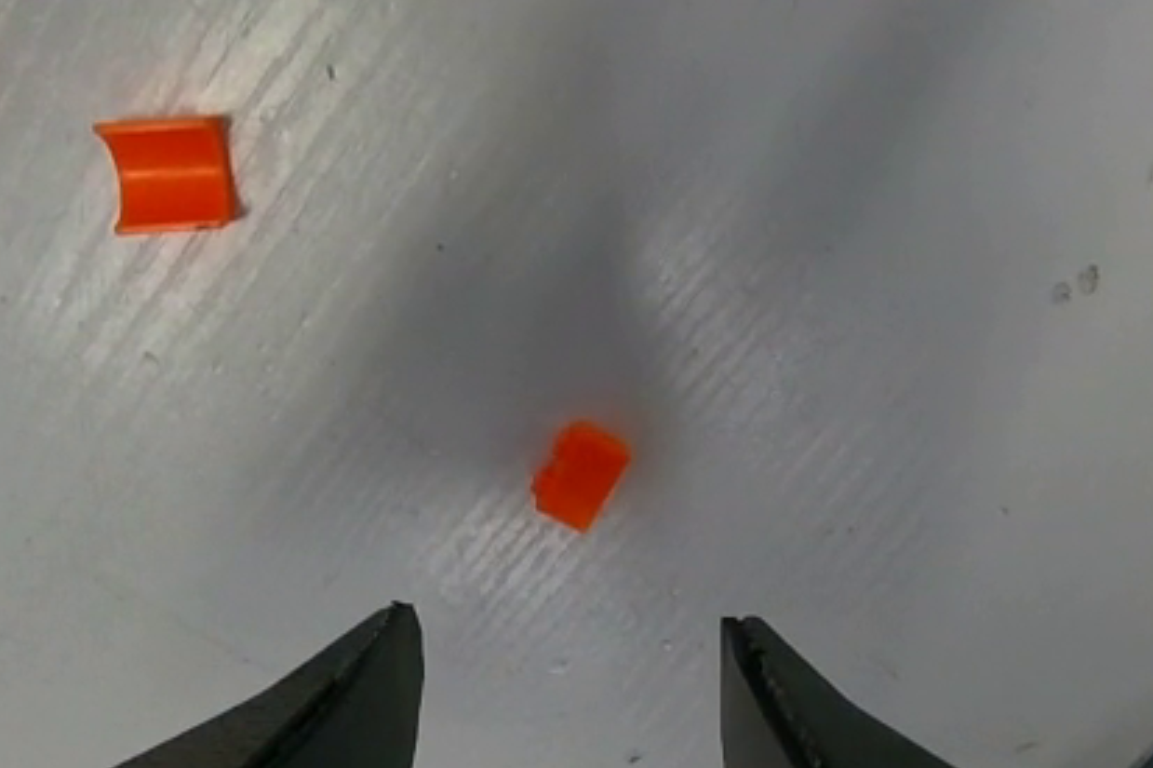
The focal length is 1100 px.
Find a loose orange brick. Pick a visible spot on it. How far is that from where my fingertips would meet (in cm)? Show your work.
Where the fingertips would meet: at (567, 637), depth: about 14.9 cm
Loose orange brick: at (582, 473), depth: about 18.5 cm
Forward = object depth - fingertip depth = 18.5 - 14.9 = 3.6 cm
Right of the fingertips: about 0.1 cm
Down from the fingertips: about -2.3 cm
Straight-line distance = sqrt(forward^2 + right^2 + down^2) = sqrt(3.6^2 + 0.1^2 + (-2.3)^2) = 4.3 cm
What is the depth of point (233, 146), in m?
0.166
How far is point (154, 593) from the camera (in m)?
0.192
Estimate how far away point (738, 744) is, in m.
0.130
